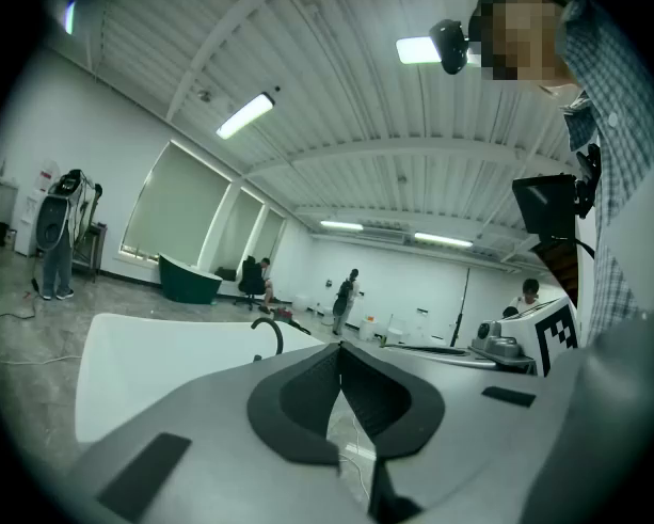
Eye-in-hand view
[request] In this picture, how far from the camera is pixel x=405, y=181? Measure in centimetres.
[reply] Pixel x=405, y=181 sits about 248.1 cm away.
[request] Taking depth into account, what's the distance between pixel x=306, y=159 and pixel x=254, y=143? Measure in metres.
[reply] Best guess: 1.180 m.
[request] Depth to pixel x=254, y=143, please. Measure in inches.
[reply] It's 100.5 in away.
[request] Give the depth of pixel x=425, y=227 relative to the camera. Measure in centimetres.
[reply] Around 357.6 cm.
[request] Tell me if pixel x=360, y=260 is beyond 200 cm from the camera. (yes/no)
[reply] yes
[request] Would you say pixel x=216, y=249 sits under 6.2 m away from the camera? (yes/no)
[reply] yes
